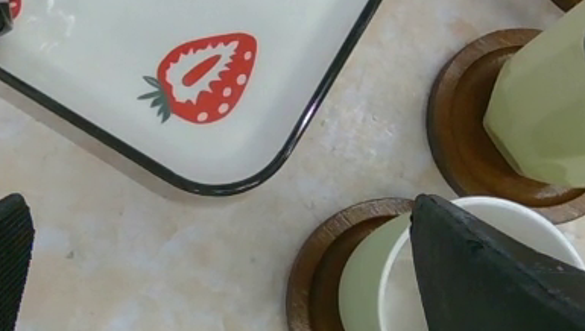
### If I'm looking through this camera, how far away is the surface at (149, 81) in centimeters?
~35 centimetres

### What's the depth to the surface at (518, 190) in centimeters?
~36 centimetres

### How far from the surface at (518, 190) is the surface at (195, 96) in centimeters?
~18 centimetres

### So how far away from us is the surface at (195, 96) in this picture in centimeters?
~35 centimetres

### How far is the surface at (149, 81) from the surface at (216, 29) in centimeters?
~5 centimetres

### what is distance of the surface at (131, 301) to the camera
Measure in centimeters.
~33 centimetres

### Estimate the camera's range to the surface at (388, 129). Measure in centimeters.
~37 centimetres

